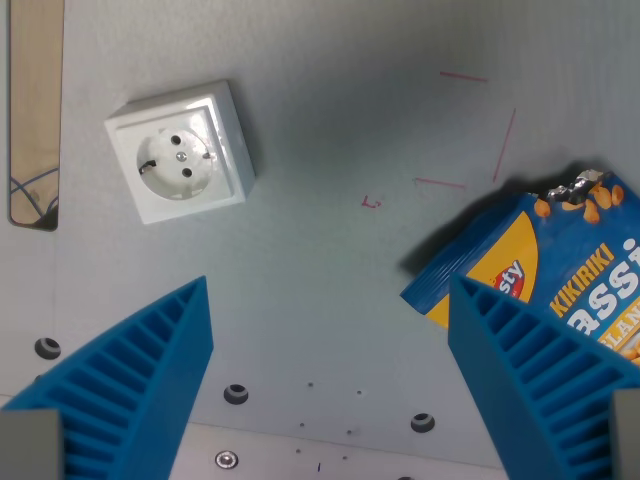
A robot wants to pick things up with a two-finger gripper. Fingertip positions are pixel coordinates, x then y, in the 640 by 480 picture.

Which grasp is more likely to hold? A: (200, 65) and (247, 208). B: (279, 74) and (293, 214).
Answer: A

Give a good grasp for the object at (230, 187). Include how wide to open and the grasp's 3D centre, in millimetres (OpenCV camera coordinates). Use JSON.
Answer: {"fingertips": [[151, 79], [206, 216]], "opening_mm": 85, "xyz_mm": [-84, -55, 354]}

